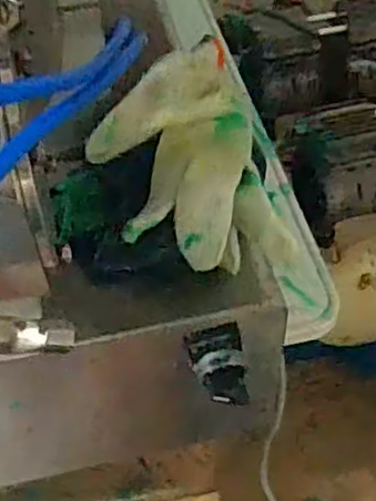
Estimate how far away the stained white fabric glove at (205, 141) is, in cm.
39.3
